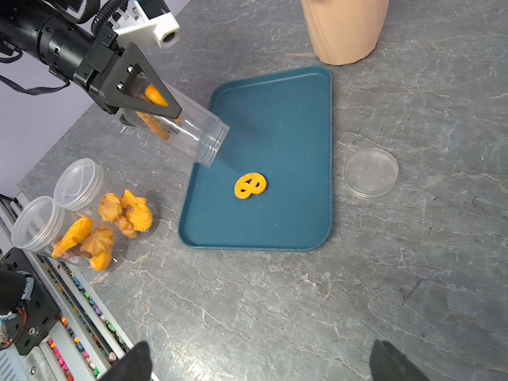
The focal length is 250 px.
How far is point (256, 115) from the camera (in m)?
0.440
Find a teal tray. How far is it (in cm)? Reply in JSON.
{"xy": [274, 109], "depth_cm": 43.4}
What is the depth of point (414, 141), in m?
0.341
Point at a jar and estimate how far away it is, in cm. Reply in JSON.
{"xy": [44, 221], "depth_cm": 30.2}
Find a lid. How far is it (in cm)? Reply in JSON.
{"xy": [370, 168], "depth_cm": 33.9}
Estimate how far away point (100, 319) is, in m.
0.391
